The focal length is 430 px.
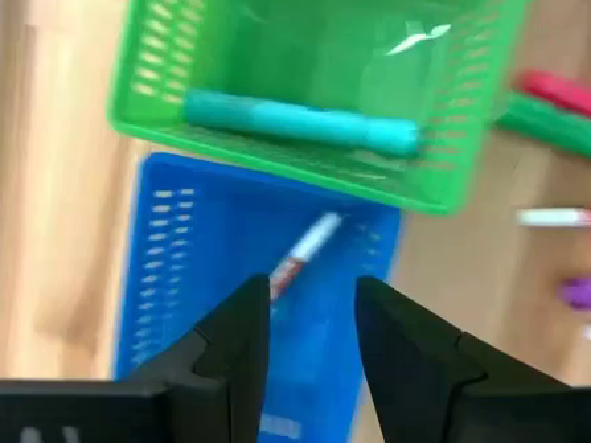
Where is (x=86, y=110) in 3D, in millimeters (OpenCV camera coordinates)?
(-120, -64, 241)

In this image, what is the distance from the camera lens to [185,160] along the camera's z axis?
183 mm

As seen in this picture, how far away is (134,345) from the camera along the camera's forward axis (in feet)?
0.67

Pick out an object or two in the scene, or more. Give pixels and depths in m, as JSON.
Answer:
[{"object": "white-and-red marker", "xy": [304, 253], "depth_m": 0.231}, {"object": "green basket", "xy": [139, 106], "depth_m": 0.191}, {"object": "blue basket", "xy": [172, 274], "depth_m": 0.227}]

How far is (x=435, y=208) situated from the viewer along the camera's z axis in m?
0.17

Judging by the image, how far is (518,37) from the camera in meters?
0.22

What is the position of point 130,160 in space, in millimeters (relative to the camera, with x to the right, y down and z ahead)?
(-95, -35, 242)

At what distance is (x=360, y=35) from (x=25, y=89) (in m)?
0.19

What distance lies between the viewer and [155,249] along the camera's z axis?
0.20m

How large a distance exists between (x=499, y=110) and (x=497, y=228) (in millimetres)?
62

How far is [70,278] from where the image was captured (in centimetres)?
25.4

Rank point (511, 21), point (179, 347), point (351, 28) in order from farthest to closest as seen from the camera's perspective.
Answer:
1. point (351, 28)
2. point (511, 21)
3. point (179, 347)

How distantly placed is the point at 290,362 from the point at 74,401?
0.23 metres

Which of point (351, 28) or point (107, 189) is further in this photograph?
point (107, 189)

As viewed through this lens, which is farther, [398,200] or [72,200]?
[72,200]

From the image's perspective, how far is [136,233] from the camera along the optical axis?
0.19 metres

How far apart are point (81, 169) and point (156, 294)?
91 millimetres

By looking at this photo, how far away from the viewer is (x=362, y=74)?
22.7 cm
